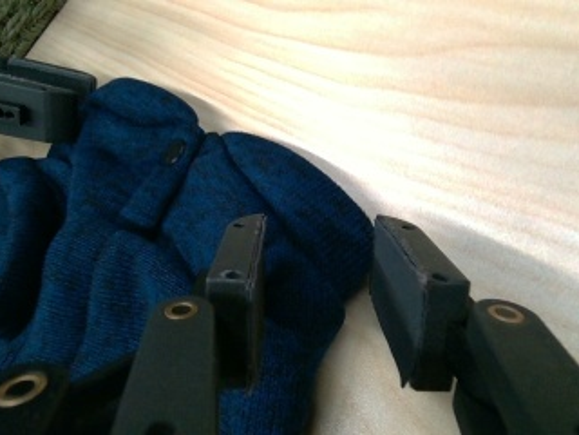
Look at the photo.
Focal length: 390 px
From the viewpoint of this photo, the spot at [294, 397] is 9 centimetres away.
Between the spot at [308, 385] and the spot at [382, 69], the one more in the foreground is the spot at [308, 385].
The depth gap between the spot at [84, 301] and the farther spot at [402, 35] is 2 centimetres.
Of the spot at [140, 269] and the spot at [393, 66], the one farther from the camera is the spot at [393, 66].
